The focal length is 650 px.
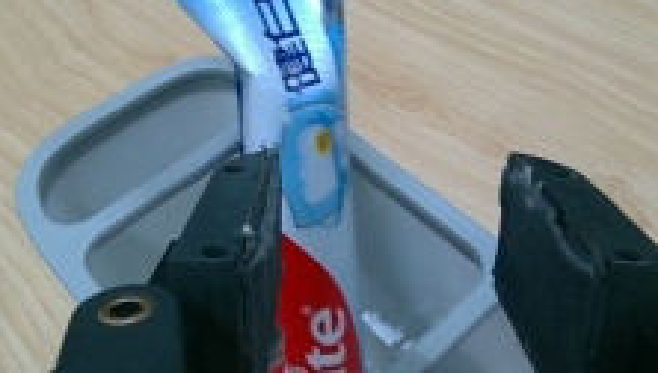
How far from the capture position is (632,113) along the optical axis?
1.047 ft

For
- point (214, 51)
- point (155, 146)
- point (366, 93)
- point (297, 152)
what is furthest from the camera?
point (214, 51)

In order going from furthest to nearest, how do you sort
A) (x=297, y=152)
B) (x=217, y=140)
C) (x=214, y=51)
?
(x=214, y=51) > (x=217, y=140) > (x=297, y=152)

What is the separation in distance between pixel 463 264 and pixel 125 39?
0.967 feet

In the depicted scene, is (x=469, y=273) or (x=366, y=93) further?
(x=366, y=93)

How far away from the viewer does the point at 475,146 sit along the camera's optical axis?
0.314 m

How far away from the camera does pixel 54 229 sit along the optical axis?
0.512 ft

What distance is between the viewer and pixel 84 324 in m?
0.067

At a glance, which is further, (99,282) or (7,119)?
(7,119)

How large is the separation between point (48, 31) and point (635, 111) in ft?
1.106

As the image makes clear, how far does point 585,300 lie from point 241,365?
0.041 meters

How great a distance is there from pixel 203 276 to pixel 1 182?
287mm

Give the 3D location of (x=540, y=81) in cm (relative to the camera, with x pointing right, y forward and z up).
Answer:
(11.2, 33.9, 5.6)

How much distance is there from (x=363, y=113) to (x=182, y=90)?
0.155 m

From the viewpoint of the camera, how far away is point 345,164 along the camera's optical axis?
0.466 feet

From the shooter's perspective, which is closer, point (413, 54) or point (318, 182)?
point (318, 182)

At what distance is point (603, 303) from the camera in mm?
73

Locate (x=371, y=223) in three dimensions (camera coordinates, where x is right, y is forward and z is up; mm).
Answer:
(12, 173, -10)

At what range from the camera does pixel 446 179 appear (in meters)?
0.302

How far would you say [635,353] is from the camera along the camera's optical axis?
0.074m

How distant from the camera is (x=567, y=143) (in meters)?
0.311

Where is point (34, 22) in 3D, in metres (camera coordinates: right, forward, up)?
(-0.182, 0.400, 0.102)

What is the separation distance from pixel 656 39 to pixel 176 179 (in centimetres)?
30.0
